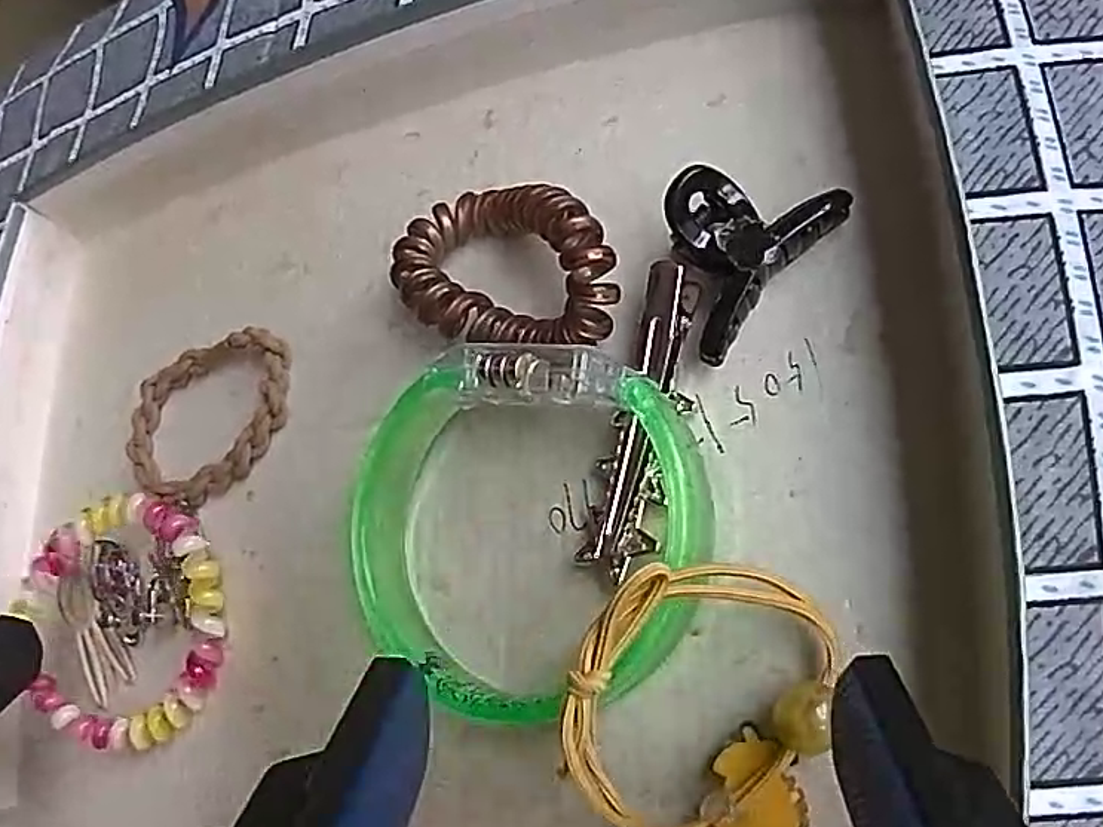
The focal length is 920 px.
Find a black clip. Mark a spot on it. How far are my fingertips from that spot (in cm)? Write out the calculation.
Where the fingertips would meet: pixel (632, 701), depth ≈ 12.9 cm
Black clip: pixel (720, 236), depth ≈ 17.2 cm
Forward = object depth - fingertip depth = 17.2 - 12.9 = 4.3 cm
Right of the fingertips ≈ 1.7 cm
Down from the fingertips ≈ -7.7 cm
Total distance = sqrt(forward^2 + right^2 + down^2) = sqrt(4.3^2 + 1.7^2 + (-7.7)^2) = 9.0 cm
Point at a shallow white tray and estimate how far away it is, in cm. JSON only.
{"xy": [762, 55], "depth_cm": 20.1}
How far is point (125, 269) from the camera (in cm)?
26.9
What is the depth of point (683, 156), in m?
0.199
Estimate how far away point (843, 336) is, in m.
0.174
